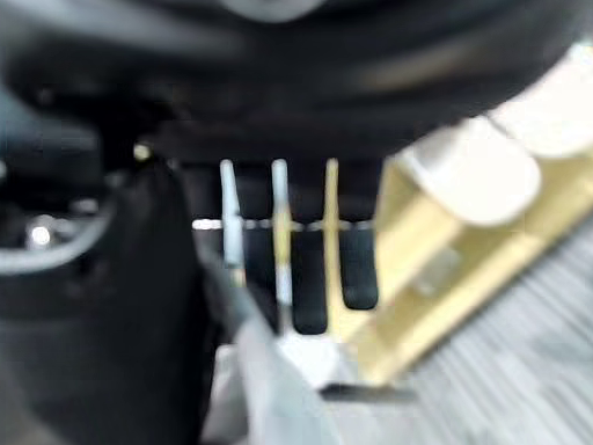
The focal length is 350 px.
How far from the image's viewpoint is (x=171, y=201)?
0.233 feet

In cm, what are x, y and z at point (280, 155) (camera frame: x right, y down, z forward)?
(-0.4, -1.6, 8.2)

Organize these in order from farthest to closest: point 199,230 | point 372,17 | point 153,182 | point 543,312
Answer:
point 543,312, point 199,230, point 153,182, point 372,17

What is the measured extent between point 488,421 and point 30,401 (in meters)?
0.713

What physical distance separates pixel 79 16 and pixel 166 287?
46 millimetres

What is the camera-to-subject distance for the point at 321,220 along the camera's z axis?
12.9 cm

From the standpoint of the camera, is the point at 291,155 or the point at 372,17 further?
the point at 291,155

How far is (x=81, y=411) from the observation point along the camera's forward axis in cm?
6.6

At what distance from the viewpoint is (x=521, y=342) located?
0.572 meters

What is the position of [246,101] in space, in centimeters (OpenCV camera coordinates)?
(-0.8, -1.9, 5.6)

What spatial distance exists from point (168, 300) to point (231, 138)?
0.035 meters

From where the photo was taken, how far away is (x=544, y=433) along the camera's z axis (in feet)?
1.688

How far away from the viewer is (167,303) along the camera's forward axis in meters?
0.069

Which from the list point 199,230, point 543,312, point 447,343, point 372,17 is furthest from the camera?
point 447,343

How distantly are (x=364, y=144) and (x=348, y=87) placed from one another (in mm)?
23

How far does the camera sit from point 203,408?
86 mm

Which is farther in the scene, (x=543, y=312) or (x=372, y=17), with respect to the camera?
(x=543, y=312)

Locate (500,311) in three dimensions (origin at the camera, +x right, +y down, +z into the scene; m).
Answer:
(0.365, 0.158, 0.612)

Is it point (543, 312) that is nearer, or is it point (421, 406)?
point (543, 312)

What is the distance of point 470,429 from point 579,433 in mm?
170

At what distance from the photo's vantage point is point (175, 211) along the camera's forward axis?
72 millimetres

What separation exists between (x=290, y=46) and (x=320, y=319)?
0.316 feet

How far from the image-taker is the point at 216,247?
0.116 m
